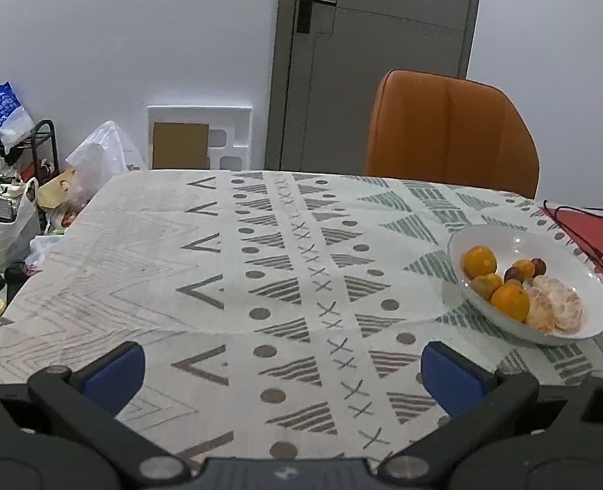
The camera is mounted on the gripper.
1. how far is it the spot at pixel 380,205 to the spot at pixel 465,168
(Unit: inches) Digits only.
19.4
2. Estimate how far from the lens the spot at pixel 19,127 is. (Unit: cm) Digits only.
148.2
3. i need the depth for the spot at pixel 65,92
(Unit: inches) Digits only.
62.1
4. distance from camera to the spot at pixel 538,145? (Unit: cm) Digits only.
129.7
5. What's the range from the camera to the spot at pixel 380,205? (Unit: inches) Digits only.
22.8
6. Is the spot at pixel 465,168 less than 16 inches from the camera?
No.
